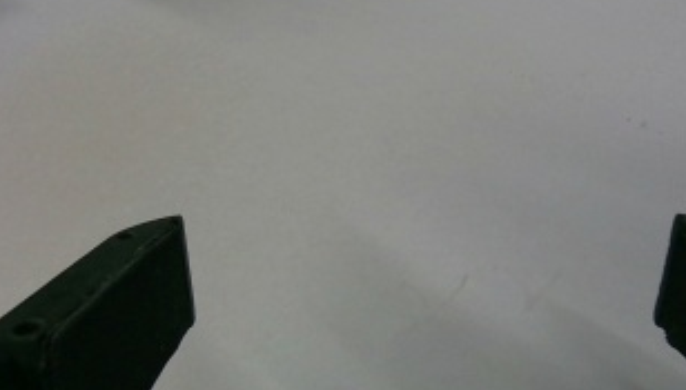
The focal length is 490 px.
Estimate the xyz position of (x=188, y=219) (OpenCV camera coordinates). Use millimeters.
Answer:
(-55, 9, 177)

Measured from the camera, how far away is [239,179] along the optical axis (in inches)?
7.18

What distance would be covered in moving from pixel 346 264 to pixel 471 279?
0.038 meters

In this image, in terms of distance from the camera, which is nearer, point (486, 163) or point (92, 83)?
point (486, 163)

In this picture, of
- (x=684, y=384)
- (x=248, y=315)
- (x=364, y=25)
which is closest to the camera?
(x=684, y=384)

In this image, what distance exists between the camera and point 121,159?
0.681ft

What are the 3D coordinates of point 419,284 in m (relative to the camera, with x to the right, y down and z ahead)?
(0.022, 0.026, 0.138)

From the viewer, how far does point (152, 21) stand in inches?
10.97

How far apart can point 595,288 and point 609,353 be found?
0.017 m

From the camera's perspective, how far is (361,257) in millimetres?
148

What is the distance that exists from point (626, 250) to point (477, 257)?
4.0 centimetres

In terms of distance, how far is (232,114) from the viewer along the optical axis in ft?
0.682

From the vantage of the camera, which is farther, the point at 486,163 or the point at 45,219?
the point at 45,219

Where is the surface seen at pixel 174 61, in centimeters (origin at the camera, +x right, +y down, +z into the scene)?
(-8.3, -6.6, 24.7)

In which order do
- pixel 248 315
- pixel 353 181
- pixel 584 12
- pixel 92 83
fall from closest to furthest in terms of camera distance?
1. pixel 248 315
2. pixel 353 181
3. pixel 584 12
4. pixel 92 83

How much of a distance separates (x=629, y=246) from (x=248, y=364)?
0.362ft

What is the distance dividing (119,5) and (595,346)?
313mm

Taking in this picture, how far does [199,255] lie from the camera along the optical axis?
16.6 centimetres

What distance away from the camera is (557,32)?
0.189 meters

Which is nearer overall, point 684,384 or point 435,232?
point 684,384

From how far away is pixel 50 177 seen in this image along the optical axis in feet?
0.698

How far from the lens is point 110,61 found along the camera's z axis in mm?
263

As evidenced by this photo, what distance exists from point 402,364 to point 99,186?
144mm
